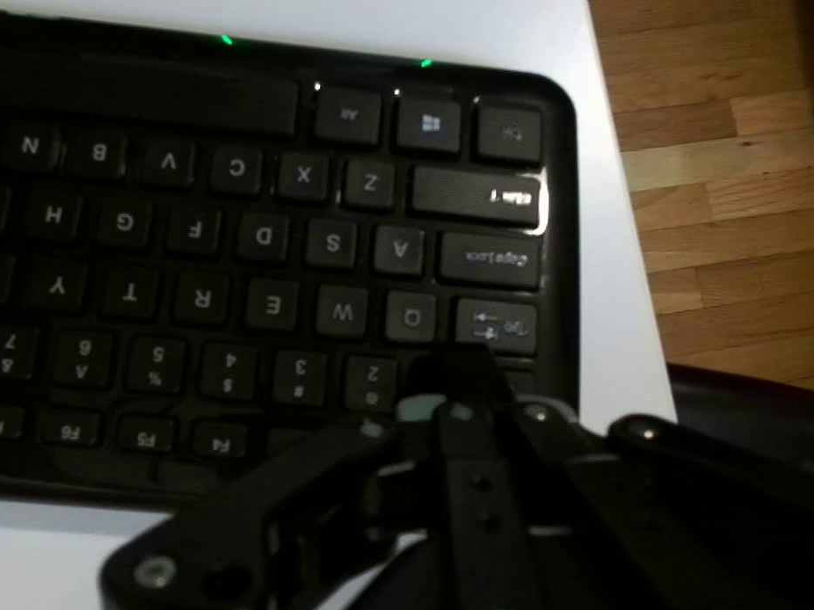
Give me the range from the camera to the key @ (485,260). 180 millimetres
open gripper how much for the key @ (485,260)? 14 millimetres
In the real world, how long is the key @ (485,260)? 28 millimetres
From this vantage point, how far off is the keyboard @ (141,236)? 175 millimetres
